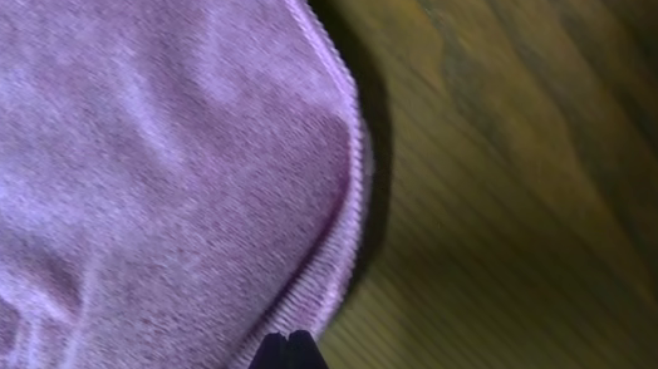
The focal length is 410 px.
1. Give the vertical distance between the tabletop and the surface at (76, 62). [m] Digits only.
0.00
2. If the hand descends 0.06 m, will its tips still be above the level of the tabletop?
No
